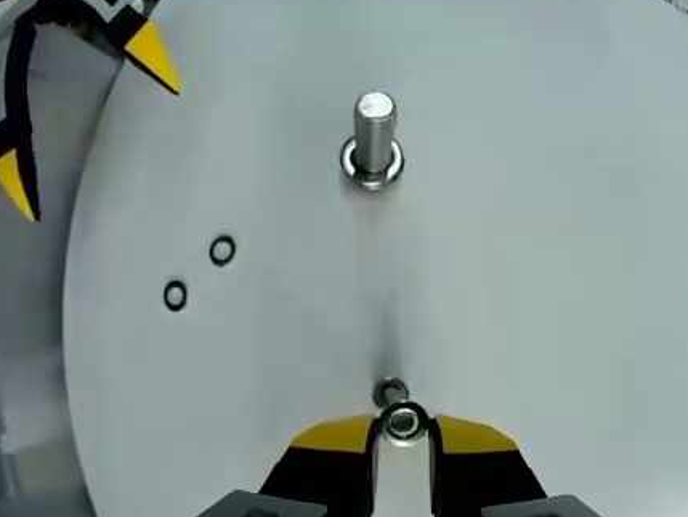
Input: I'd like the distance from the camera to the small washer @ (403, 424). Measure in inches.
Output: Approx. 4.4 in.
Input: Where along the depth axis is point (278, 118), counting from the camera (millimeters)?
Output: Approx. 216 mm.
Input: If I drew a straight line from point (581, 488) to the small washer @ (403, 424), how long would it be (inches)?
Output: Approx. 6.8 in.
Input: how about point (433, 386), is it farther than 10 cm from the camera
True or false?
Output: True.
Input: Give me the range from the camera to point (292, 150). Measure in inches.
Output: Approx. 8.2 in.
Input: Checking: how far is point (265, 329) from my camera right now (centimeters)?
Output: Approx. 18.7 cm.
